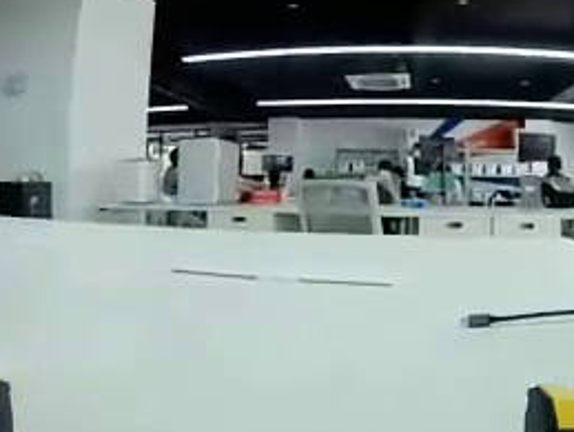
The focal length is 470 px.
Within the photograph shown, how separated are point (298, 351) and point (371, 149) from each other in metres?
5.450

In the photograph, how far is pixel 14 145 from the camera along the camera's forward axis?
3.071 meters

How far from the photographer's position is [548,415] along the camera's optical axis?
89 millimetres

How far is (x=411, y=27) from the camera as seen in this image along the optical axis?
4529mm

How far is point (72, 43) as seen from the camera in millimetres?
2958

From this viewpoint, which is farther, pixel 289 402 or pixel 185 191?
pixel 185 191

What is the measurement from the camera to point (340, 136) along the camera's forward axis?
224.93 inches

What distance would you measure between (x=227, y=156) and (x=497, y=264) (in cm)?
232.4

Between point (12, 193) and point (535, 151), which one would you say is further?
point (535, 151)

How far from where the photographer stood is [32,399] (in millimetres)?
218

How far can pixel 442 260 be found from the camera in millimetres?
750

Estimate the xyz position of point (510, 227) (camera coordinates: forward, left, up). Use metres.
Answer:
(2.357, -1.226, -0.073)

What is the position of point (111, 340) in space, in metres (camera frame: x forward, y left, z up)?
(0.338, 0.135, -0.099)

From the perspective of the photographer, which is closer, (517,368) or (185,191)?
(517,368)

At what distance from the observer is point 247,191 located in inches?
129.44

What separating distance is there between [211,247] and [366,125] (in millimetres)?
5008

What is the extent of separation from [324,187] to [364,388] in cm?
211.0

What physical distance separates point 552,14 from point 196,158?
12.285 ft

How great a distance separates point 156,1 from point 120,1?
716 millimetres

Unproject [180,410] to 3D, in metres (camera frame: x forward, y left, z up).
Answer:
(0.231, 0.056, -0.105)

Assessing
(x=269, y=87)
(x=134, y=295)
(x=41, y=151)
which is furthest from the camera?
(x=269, y=87)

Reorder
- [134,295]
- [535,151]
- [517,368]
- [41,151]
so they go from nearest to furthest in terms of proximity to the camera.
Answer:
[517,368] → [134,295] → [41,151] → [535,151]

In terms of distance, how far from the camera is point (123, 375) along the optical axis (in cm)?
27.2
